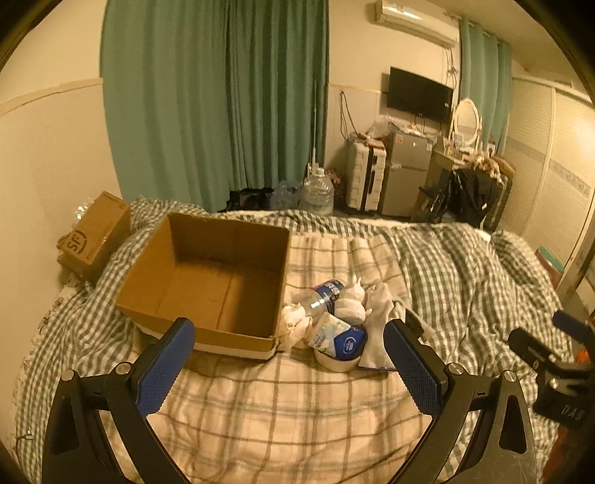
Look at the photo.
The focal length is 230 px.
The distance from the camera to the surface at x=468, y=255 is 0.400 m.
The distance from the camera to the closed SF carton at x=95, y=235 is 0.386 m.
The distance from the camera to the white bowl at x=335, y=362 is 0.296 m.
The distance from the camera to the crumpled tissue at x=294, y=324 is 0.313 m.
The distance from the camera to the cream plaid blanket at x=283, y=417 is 0.244 m.
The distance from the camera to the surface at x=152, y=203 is 0.630 m.
